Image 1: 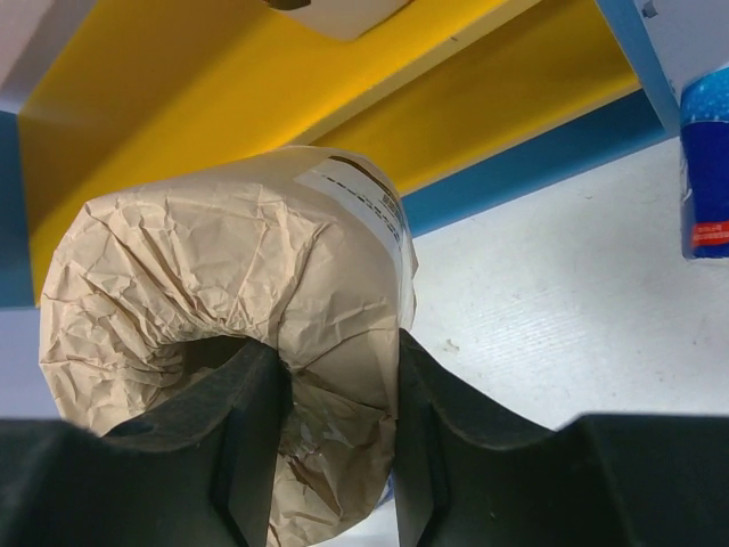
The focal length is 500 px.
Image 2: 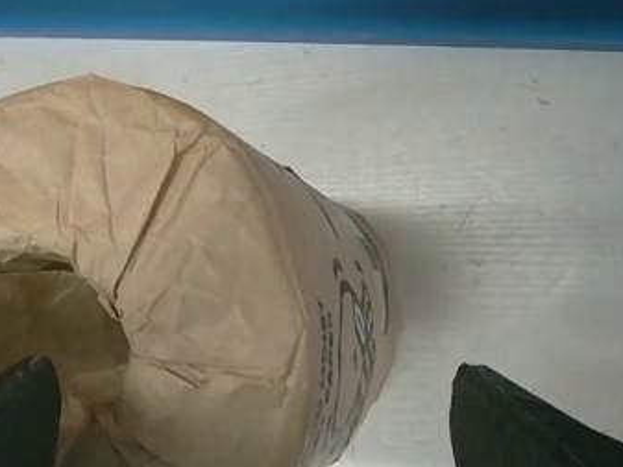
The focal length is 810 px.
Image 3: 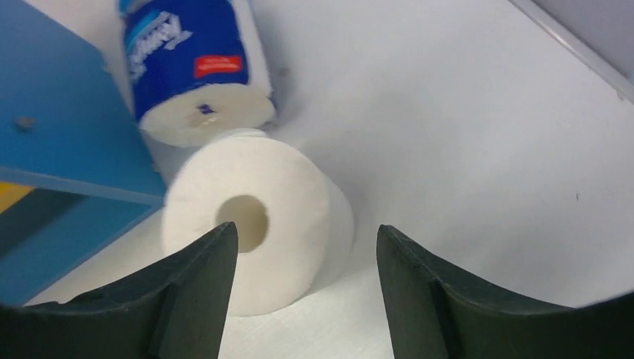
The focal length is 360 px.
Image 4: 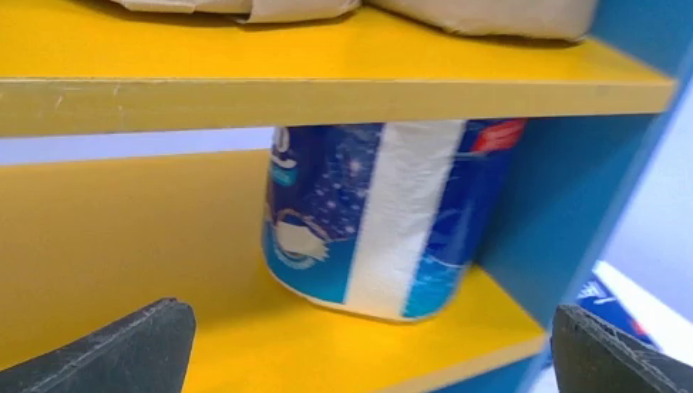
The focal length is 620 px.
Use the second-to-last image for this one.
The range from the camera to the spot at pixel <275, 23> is 350mm.
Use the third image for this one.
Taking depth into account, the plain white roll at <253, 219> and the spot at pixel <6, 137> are 149mm apart.
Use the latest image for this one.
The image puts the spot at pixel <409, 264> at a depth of 262mm.
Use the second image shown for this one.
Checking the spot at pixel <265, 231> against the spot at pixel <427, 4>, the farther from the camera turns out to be the spot at pixel <427, 4>.
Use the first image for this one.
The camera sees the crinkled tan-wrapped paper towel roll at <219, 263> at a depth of 112mm.
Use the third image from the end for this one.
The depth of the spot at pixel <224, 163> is 137mm.
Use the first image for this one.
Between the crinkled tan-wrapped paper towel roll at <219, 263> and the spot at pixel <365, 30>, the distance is 148mm.
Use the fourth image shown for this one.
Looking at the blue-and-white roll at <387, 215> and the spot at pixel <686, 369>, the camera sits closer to the spot at pixel <686, 369>.
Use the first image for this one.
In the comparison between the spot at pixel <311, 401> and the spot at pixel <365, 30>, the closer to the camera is the spot at pixel <311, 401>.
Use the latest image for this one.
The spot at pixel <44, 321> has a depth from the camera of 241mm.
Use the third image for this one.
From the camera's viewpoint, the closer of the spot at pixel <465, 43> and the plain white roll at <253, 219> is the plain white roll at <253, 219>.
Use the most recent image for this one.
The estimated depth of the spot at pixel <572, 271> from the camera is 281mm.
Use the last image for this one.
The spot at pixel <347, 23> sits 194mm from the camera.
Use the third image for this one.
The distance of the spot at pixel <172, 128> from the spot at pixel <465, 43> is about 252mm.
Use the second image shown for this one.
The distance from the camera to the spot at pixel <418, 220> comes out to 346mm.
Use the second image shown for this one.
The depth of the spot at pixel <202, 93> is 376mm.
